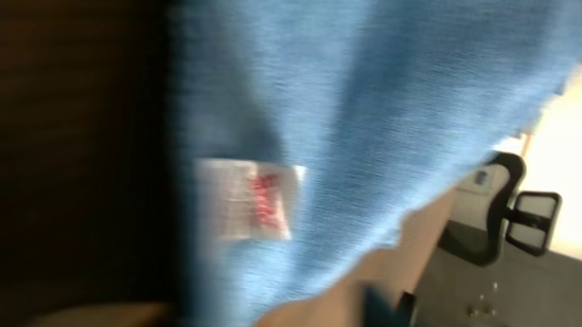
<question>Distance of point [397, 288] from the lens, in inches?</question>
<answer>~15.7 in</answer>
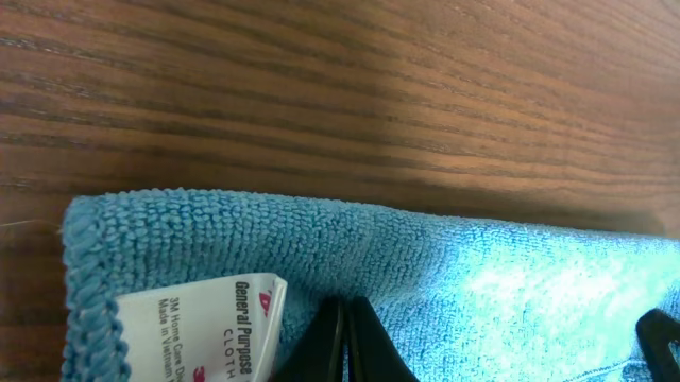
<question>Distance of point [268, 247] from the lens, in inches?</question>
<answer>~3.2 in</answer>
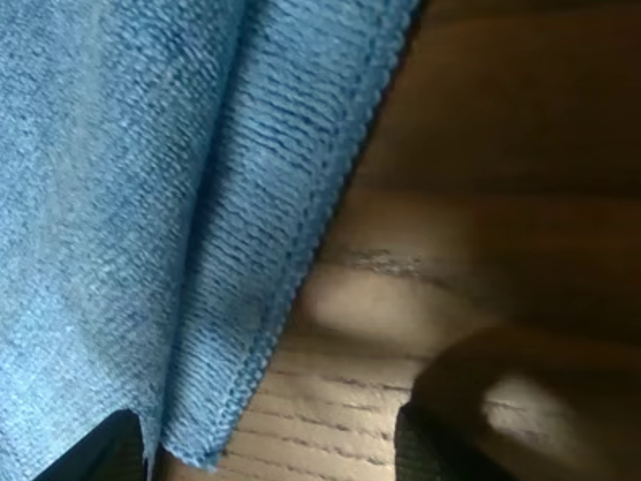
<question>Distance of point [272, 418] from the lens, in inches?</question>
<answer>~4.3 in</answer>
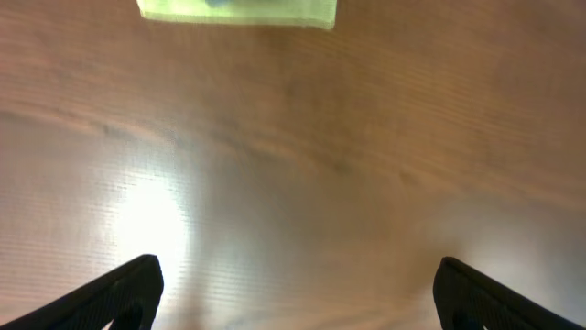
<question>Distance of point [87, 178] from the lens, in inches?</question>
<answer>~10.7 in</answer>
